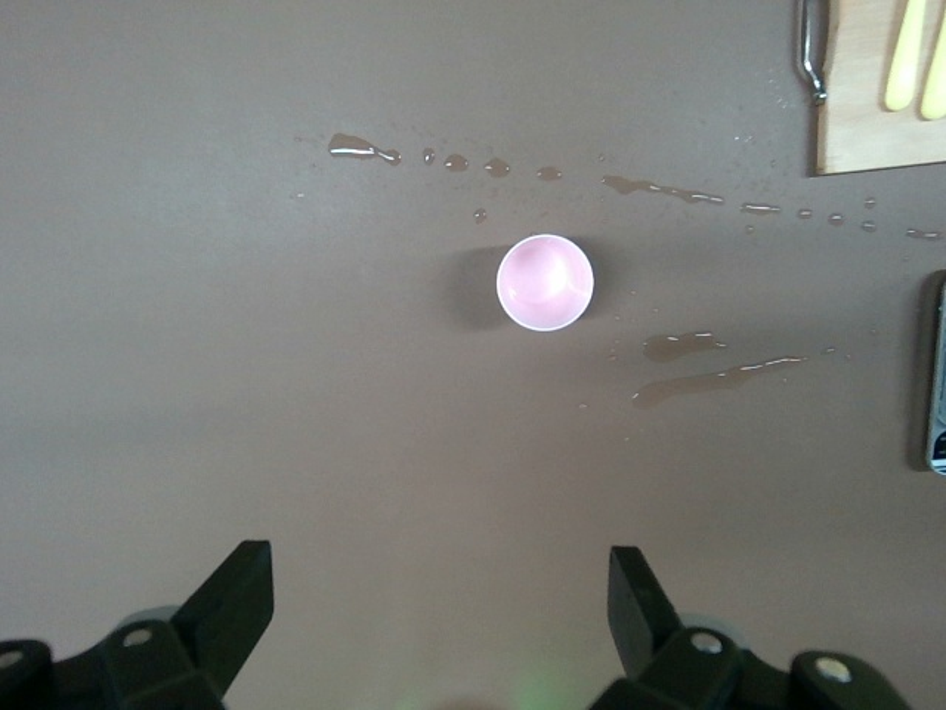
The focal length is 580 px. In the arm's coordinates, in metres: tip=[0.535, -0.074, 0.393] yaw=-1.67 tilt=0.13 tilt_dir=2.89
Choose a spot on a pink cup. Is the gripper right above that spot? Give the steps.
Pink cup: at (543, 277)
Where the gripper would land: (474, 339)
Error right in the picture ≈ 0.063 m
Error up in the picture ≈ 0.060 m
Picture right, in the arm's axes = (cos(yaw), sin(yaw)) = (cos(-1.67), sin(-1.67)) = (-0.099, -0.995)
Picture up, in the arm's axes = (-sin(yaw), cos(yaw)) = (0.995, -0.099)
Move = error right · picture right + error up · picture up = 0.063 · (-0.099, -0.995) + 0.060 · (0.995, -0.099) = (0.053, -0.069) m
Goal = tip + move = (0.535, -0.074) + (0.053, -0.069) = (0.588, -0.143) m
Distance to move = √(0.053² + (-0.069)²) = 0.087 m
Lined up (within 0.02 m)? 0.087 ≥ 0.02, so no
